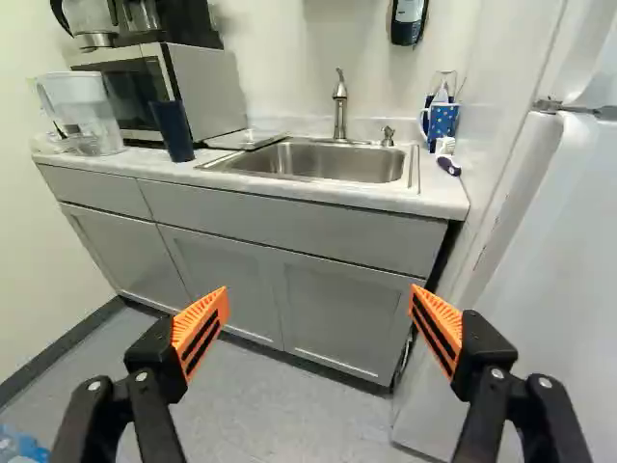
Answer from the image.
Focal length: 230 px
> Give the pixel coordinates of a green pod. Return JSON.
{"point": null}
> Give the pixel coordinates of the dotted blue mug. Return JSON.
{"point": [443, 122]}
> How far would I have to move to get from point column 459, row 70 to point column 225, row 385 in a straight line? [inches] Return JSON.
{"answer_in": 59}
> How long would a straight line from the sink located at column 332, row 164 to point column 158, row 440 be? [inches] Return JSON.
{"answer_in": 38}
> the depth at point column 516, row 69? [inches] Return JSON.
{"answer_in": 13}
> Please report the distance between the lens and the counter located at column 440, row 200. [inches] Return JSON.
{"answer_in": 18}
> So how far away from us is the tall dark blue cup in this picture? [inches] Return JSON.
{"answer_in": 26}
